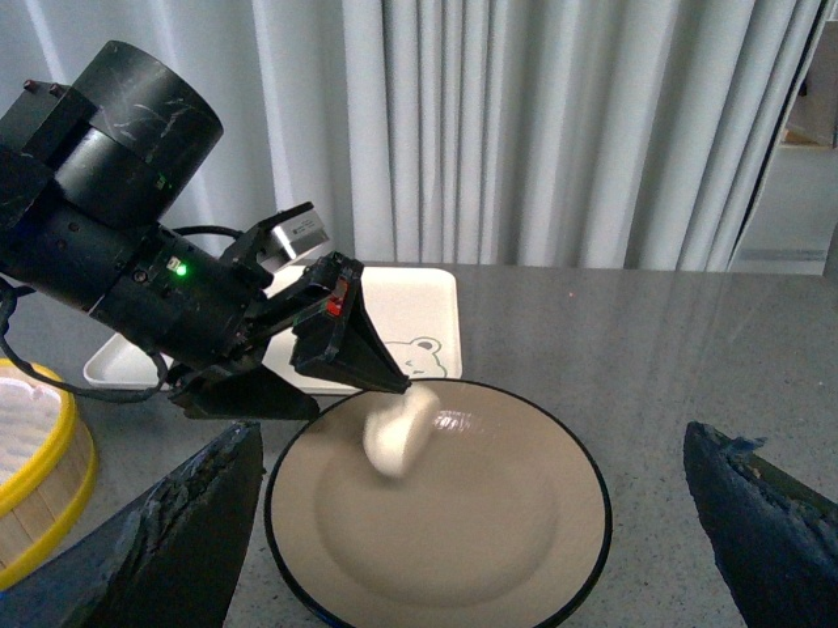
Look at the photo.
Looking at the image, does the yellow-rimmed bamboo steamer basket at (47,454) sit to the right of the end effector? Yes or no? no
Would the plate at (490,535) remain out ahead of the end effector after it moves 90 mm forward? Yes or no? yes
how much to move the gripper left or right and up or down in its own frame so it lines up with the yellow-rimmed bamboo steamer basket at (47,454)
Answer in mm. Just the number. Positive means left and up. 256, -180
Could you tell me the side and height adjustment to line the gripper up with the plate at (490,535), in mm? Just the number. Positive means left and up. -38, -225
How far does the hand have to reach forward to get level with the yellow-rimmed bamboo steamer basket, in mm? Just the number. 176
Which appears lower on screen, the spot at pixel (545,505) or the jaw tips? the spot at pixel (545,505)
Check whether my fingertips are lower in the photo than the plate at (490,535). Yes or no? no
